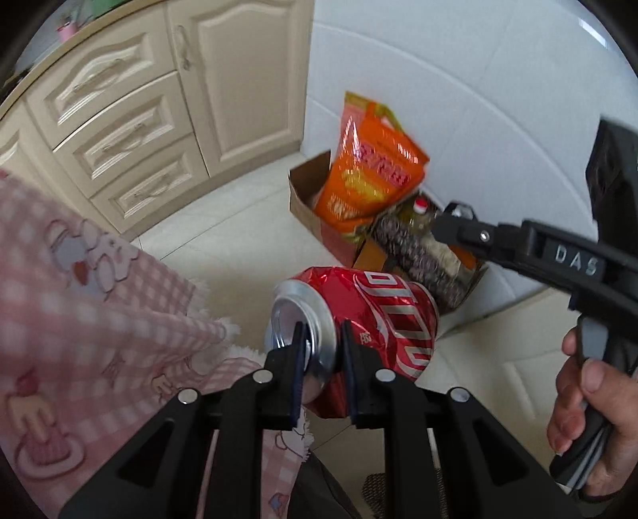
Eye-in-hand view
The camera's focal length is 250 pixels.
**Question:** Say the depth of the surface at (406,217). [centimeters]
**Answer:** 58.6 cm

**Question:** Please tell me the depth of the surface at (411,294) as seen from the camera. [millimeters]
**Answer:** 144 mm

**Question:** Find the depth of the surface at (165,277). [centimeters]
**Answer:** 26.5 cm

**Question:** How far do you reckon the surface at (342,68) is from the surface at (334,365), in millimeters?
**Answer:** 750 mm

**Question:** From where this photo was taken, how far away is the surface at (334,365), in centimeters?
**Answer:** 10.3 cm

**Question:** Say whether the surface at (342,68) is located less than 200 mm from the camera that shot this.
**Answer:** nope

